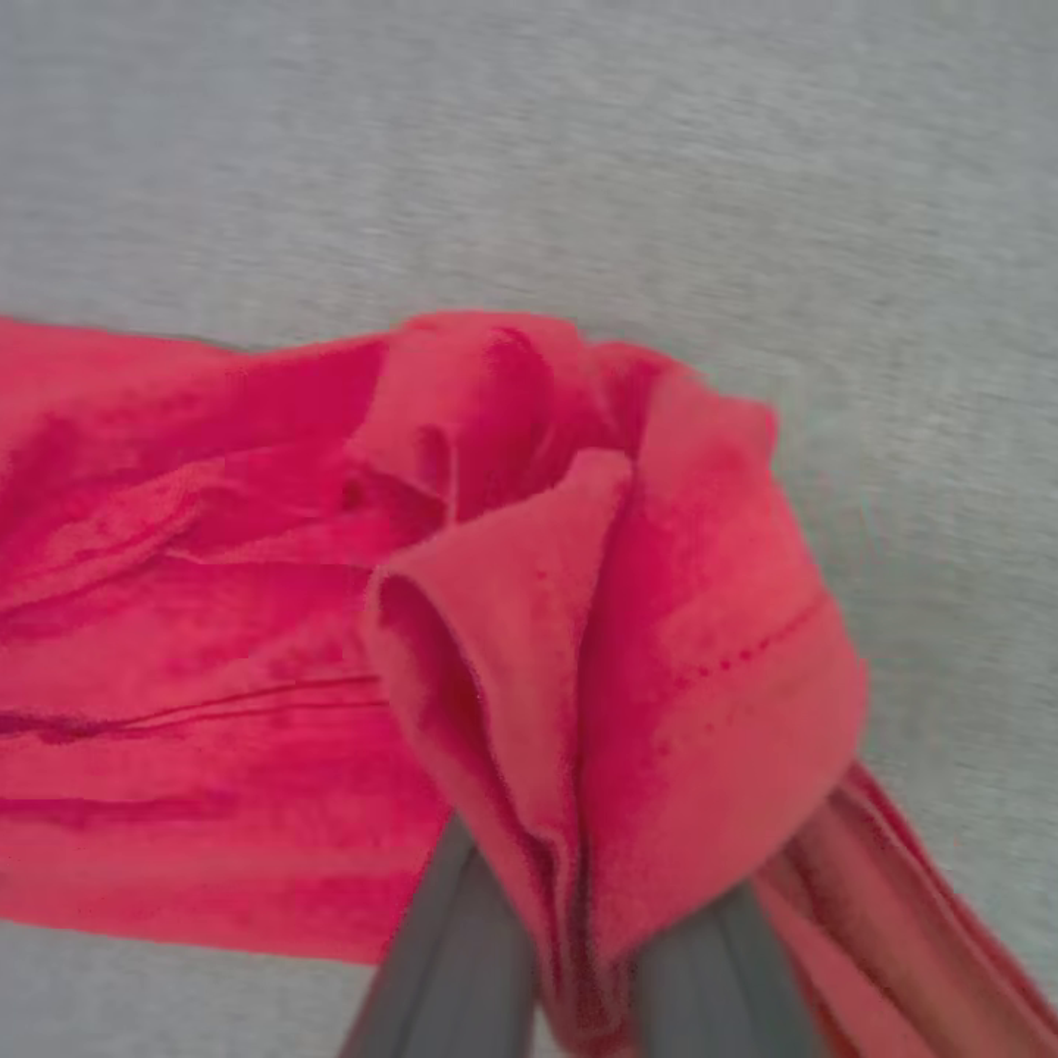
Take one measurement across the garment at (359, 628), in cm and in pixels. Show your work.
True span ≈ 12.9 cm
Edge pixels: (340, 957), (376, 335)
Apparent span = √((376 − 340)² + (957 − 335)²) = 623 px
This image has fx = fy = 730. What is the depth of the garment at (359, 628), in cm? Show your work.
Distance = focal length × true span ÷ apparent span = 730 × 12.9 ÷ 623 = 15.1 cm
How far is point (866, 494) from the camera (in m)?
0.163
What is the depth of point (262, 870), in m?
0.147
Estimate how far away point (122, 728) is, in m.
0.153
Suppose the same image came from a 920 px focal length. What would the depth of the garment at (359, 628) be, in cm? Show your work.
Distance = focal length × true span ÷ apparent span = 920 × 12.9 ÷ 623 = 19.0 cm
